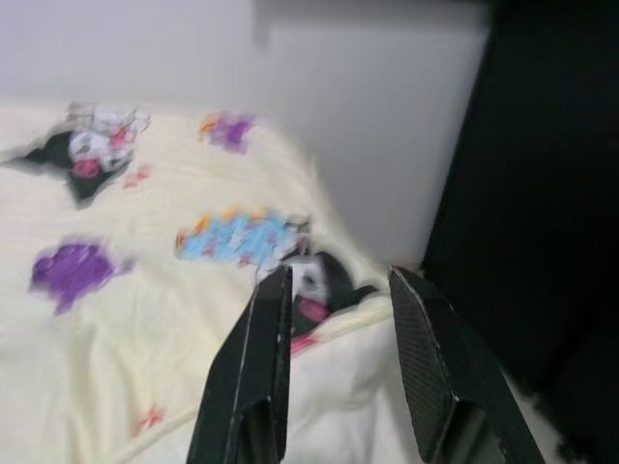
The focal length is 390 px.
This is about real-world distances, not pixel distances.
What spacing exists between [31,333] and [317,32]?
748 mm

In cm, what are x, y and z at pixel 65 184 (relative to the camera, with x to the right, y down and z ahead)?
(-37.3, -6.9, 59.2)

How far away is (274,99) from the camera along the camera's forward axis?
884 mm

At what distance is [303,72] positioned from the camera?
86.9 centimetres

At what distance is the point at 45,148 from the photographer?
0.655 meters

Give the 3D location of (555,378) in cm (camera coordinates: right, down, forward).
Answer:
(54.4, 33.2, 87.2)

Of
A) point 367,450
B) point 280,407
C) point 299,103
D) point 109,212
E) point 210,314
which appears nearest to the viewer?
point 280,407

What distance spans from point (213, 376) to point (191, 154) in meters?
0.654

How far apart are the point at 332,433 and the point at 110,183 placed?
1.620ft

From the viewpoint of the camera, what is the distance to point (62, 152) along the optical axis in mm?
652

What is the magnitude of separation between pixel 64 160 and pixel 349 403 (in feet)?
1.942

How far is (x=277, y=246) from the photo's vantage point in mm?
482

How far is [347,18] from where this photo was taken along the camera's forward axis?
0.832m

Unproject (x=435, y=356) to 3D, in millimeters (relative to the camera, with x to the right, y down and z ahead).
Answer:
(24, 25, 76)

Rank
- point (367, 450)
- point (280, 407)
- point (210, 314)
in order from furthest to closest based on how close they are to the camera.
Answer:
point (210, 314), point (367, 450), point (280, 407)

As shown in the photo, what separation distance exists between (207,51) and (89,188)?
39.5 cm

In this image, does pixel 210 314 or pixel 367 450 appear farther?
pixel 210 314

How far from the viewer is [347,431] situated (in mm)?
328

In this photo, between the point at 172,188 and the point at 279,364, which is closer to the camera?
the point at 279,364

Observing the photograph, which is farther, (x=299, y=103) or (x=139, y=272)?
(x=299, y=103)

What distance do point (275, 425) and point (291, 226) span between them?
446mm

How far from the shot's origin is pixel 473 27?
0.908m

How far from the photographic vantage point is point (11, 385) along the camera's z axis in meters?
0.333
